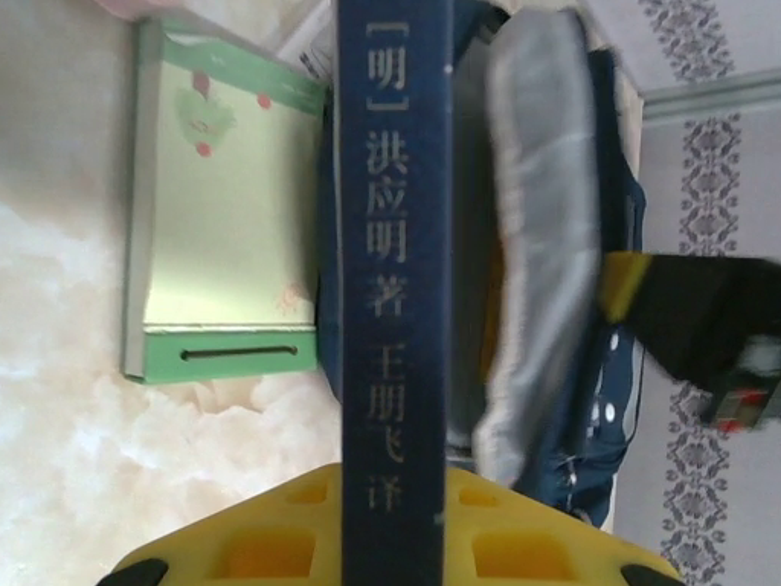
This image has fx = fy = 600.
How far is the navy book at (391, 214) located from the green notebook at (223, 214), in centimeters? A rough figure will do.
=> 23 centimeters
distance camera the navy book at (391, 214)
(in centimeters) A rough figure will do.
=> 5 centimeters
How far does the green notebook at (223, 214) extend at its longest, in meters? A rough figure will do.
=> 0.14 meters
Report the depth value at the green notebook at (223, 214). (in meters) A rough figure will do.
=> 0.26 meters
